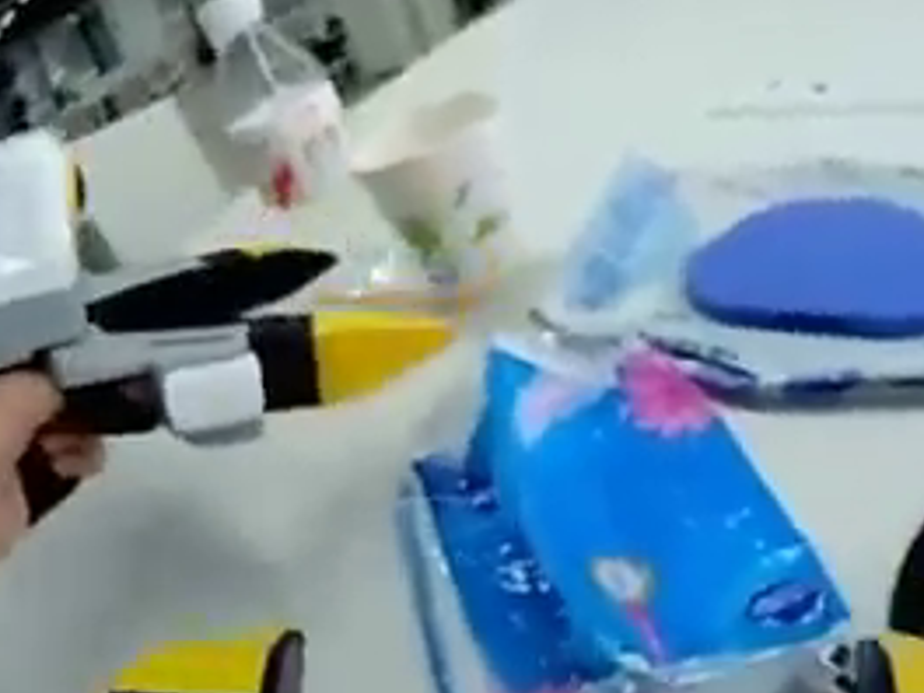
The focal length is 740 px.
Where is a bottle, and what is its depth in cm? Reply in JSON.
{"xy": [278, 103], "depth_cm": 33.1}
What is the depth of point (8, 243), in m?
0.17
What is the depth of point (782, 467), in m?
0.21
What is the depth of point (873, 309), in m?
0.23
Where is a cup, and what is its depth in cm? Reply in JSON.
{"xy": [432, 173], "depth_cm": 30.1}
